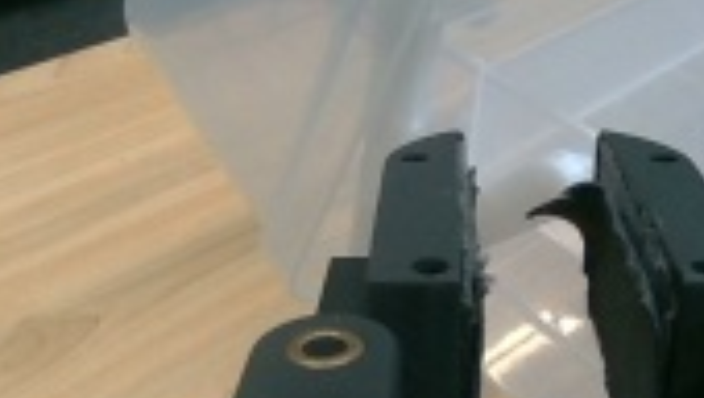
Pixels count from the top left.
How far does the camera sit from the spot at <122, 267> (centimetres)? Answer in JSON. Answer: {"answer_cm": 38.2}
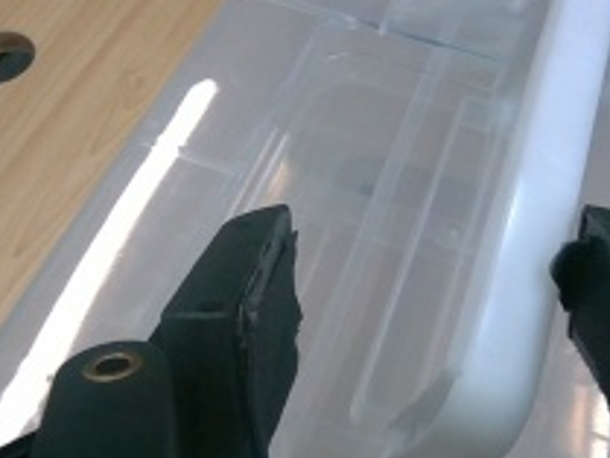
How far does the camera sit from the spot at <71, 106> (centimetres)? Answer in JSON. Answer: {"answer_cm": 42.3}
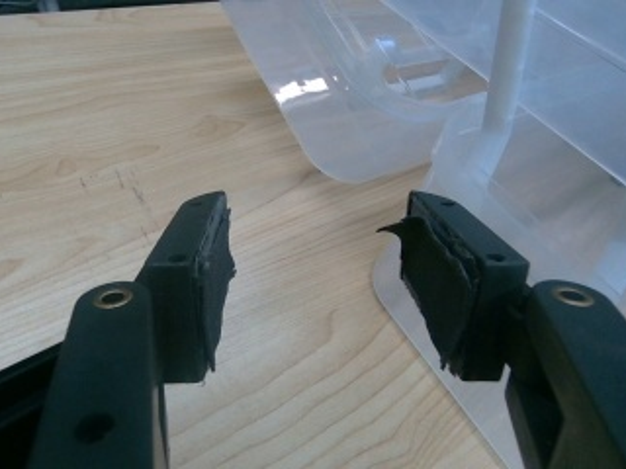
How far does the camera sit from the spot at <180, 321> (centimetres)? Answer in JSON. Answer: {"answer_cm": 7.8}
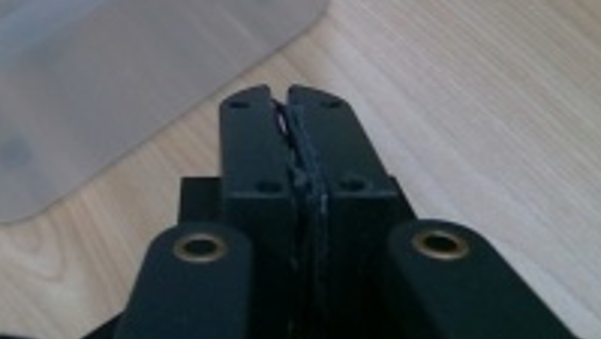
How far does the camera sit from the spot at <91, 319> (centimetres)? Answer in JSON. Answer: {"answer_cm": 21.5}
